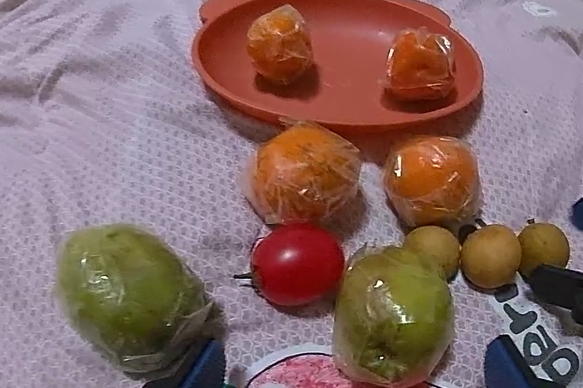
If this photo were printed on thin paper, held up to a light and viewed from the back, on which side would the green fruit at pixel (122, 287) be: right or left? Right.
In image pixel coordinates, with x growing rightward, does the green fruit at pixel (122, 287) have a smaller x value than the red fruit at pixel (299, 263)? Yes.
